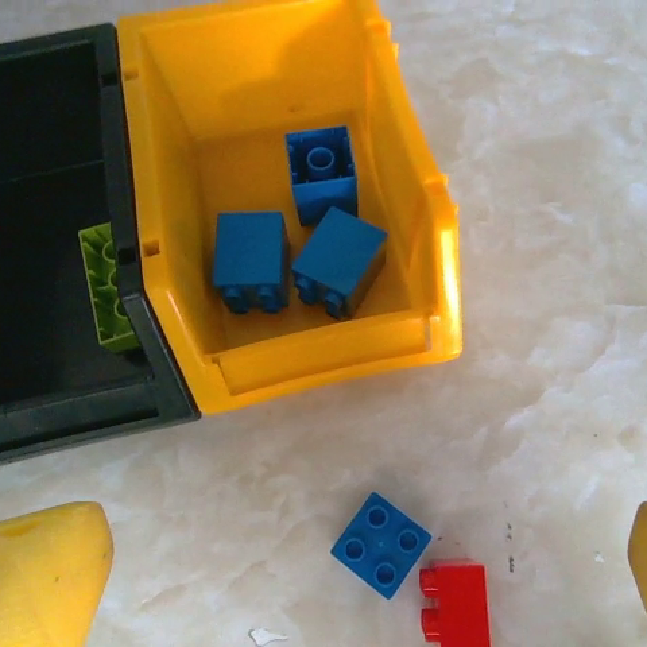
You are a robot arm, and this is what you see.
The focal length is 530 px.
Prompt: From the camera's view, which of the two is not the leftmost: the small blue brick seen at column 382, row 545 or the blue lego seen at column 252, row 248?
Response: the small blue brick

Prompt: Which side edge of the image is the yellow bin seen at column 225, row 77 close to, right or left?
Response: left

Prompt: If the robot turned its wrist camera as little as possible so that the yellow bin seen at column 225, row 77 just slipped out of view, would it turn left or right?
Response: right

